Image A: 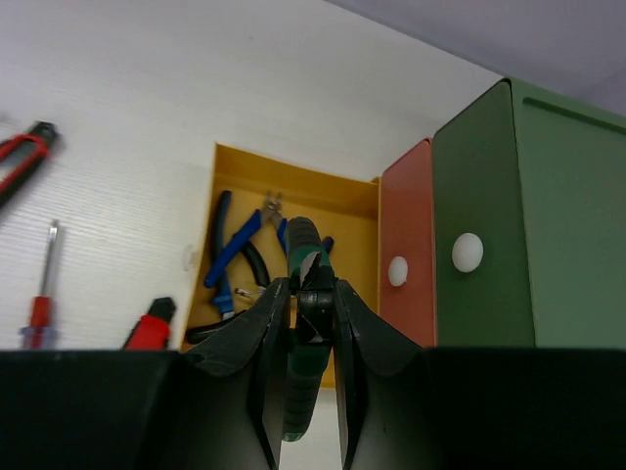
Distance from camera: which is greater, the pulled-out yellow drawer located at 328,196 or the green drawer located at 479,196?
The pulled-out yellow drawer, I'd say.
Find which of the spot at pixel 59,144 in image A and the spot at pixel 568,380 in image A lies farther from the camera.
Looks like the spot at pixel 59,144 in image A.
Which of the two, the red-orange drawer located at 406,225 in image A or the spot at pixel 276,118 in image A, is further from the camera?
The spot at pixel 276,118 in image A, I'd say.
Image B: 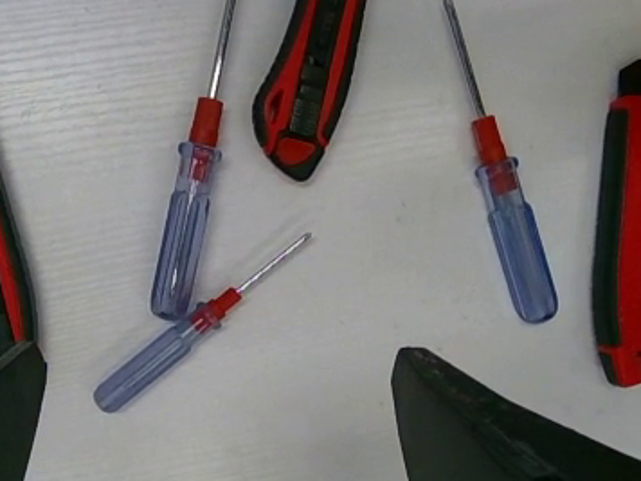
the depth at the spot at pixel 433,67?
Approximately 353 mm.
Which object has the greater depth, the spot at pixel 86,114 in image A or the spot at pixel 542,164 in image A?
The spot at pixel 86,114 in image A is the more distant one.
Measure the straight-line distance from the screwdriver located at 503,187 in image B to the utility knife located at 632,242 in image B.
It comes to 69 mm.
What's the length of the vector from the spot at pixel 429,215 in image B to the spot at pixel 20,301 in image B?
198 mm or so.
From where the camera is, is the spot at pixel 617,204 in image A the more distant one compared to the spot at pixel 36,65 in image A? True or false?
false
